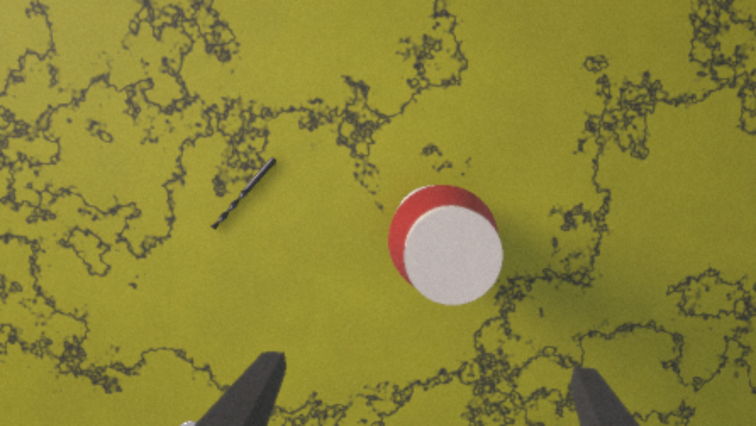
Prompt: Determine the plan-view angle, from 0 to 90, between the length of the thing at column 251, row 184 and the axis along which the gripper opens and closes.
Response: 50 degrees

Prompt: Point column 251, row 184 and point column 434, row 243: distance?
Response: 6.7 in

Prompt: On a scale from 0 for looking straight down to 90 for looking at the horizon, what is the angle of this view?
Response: 5 degrees

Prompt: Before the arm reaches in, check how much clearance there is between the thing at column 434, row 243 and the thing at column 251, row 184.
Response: 3.0 in

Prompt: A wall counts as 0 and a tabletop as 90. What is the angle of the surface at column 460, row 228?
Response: 90 degrees

